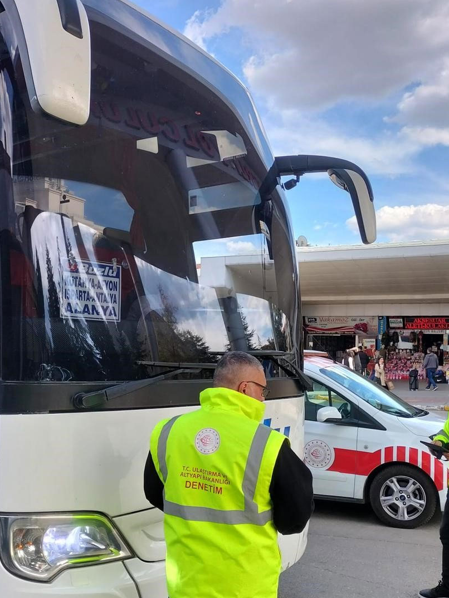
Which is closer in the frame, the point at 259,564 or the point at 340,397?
the point at 259,564

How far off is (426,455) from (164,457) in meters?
4.72

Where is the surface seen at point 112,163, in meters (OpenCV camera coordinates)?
(-0.53, -0.64, 3.15)

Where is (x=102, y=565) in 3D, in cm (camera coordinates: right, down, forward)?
(-51, 112, 264)

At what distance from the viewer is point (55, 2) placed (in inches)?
92.4

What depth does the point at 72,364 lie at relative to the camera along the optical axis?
2717mm

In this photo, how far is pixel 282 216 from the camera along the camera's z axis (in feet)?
13.9

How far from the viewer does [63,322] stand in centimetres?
274

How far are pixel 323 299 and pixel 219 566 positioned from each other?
29115 mm

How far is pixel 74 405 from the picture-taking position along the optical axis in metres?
2.64

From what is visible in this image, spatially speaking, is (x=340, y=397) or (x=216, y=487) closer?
(x=216, y=487)

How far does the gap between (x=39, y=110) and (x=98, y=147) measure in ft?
2.61

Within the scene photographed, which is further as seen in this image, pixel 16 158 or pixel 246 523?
pixel 16 158

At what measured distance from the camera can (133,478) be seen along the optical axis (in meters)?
2.81

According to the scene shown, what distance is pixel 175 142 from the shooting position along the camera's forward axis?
352 cm

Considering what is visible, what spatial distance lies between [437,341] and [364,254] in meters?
9.49

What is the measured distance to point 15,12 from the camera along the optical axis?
2600 millimetres

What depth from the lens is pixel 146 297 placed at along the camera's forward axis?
3.06 m

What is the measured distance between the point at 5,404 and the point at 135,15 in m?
2.10

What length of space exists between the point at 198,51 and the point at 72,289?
181 centimetres

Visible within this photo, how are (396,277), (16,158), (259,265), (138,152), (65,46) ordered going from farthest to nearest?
(396,277) > (259,265) > (138,152) > (16,158) > (65,46)

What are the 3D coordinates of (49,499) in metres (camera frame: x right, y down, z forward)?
(-0.71, 0.81, 2.57)

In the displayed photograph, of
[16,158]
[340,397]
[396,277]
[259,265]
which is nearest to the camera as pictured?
[16,158]
